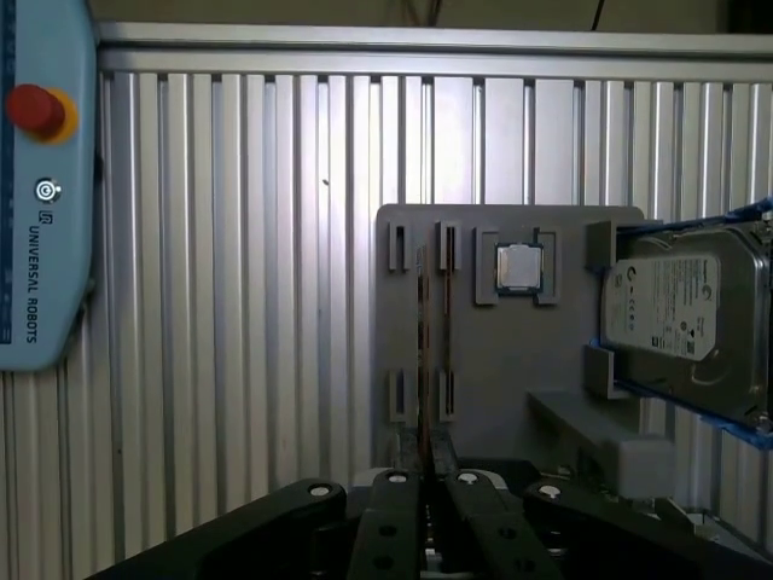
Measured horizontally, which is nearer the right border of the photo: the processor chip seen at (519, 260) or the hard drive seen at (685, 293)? the hard drive
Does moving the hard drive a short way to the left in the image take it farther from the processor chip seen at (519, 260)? no
